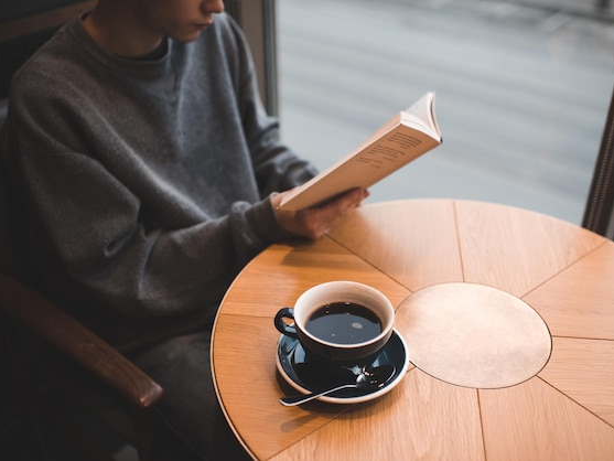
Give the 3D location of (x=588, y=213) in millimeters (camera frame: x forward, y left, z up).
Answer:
(1857, -729, 44)

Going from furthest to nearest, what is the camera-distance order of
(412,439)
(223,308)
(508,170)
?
(508,170)
(223,308)
(412,439)

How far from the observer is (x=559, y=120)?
11.0 ft

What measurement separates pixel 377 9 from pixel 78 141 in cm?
359

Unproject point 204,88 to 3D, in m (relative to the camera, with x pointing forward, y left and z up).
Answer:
(1.64, 0.23, 0.32)

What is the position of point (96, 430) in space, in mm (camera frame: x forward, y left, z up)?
(1952, 575, -547)

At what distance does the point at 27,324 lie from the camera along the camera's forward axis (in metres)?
1.31

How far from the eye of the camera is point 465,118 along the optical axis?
342 centimetres

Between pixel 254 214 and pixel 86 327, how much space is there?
15.3 inches

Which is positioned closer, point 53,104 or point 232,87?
point 53,104

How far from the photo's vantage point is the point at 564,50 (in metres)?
3.95

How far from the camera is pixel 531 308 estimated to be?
1.19 m

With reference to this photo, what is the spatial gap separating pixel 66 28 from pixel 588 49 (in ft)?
10.7

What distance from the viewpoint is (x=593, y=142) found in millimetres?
3191

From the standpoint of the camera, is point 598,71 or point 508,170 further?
point 598,71

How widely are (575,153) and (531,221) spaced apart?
6.27ft

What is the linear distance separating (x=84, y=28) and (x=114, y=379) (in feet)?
2.22

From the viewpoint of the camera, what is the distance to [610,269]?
50.4 inches

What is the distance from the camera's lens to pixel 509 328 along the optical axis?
1150 mm

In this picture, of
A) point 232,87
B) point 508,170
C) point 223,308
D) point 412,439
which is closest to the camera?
point 412,439

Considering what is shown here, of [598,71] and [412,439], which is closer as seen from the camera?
[412,439]

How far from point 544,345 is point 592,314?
125 millimetres

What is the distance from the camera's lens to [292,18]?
4531 mm
